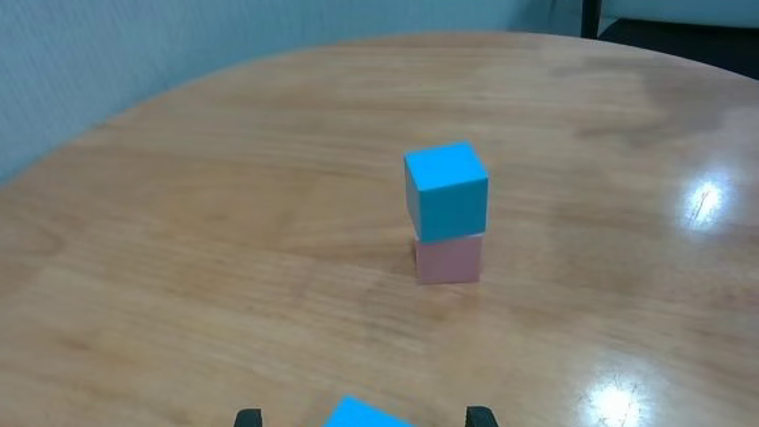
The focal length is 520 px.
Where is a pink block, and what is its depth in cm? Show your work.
Position in the image: (452, 260)
Endpoints: (416, 262), (482, 257)
Apparent size = √((482 - 416)² + (262 - 257)²) = 66 px
Physical size ≈ 3.1 cm
Distance from the camera = focal length × physical size / apparent size = 520 × 3.1 / 66 = 24.4 cm
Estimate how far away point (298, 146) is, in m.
0.369
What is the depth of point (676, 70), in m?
0.364
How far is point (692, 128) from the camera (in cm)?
31.5
